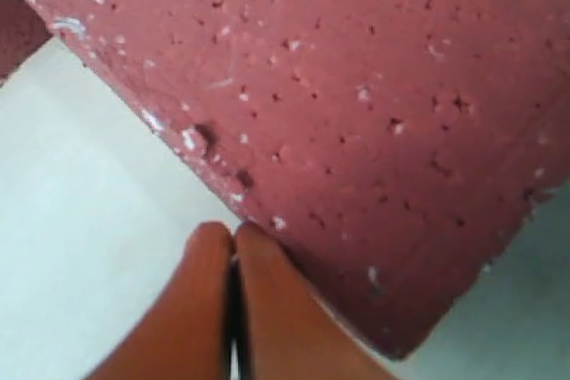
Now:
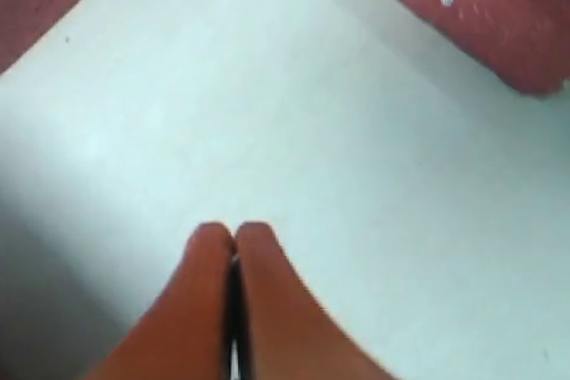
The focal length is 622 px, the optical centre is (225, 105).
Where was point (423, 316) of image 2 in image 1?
out of view
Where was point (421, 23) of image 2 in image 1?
hidden
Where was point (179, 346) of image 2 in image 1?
on the gripper
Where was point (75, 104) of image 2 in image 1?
out of view
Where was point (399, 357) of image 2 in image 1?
out of view
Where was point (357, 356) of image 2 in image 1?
on the gripper
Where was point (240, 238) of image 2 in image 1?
on the gripper
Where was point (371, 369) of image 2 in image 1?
on the gripper
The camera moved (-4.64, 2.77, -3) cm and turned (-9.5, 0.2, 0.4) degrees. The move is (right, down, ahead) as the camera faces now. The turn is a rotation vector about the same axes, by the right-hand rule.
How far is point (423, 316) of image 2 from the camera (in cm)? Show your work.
Same point in image 1: out of view, so can't triangulate
Depth ≈ 17.3 cm
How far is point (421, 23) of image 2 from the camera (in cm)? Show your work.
Same point in image 1: hidden, so can't triangulate
Depth ≈ 19.2 cm
